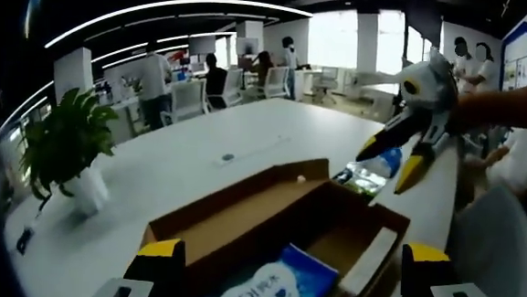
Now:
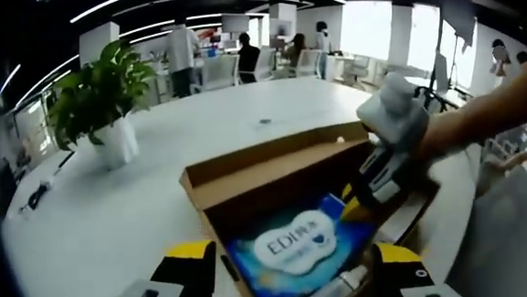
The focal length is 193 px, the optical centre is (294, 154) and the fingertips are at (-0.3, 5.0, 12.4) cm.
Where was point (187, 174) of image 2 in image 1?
[151, 229]
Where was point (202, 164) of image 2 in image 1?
[164, 219]
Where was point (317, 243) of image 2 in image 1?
out of view
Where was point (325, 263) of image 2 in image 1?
out of view
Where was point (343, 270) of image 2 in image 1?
out of view
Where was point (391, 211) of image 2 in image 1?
[359, 252]
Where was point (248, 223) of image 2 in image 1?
[211, 282]
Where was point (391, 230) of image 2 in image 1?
[351, 284]
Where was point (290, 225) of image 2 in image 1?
[252, 280]
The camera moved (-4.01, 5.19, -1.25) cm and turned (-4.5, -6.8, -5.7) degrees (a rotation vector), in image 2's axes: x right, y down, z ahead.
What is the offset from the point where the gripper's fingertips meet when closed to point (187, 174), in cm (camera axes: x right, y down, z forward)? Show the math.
Match in image 1: (151, 229)
Lens distortion: too large to triangulate
Estimated depth: about 30.4 cm
Right of the camera: about -18.9 cm
Down from the camera: about 3.4 cm
From the fingertips = (right, down, depth) - fingertips = (-18.9, 3.4, 30.4) - (-0.3, 5.0, 12.4) = (-18.6, -1.6, 18.0) cm
Would the fingertips close on that exact spot? no
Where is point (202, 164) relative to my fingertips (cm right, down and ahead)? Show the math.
Match in image 1: (164, 219)
Lens distortion: too large to triangulate
Estimated depth: about 32.0 cm
Right of the camera: about -16.6 cm
Down from the camera: about 1.8 cm
From the fingertips = (right, down, depth) - fingertips = (-16.6, 1.8, 32.0) - (-0.3, 5.0, 12.4) = (-16.3, -3.2, 19.6) cm
Would the fingertips close on that exact spot? no
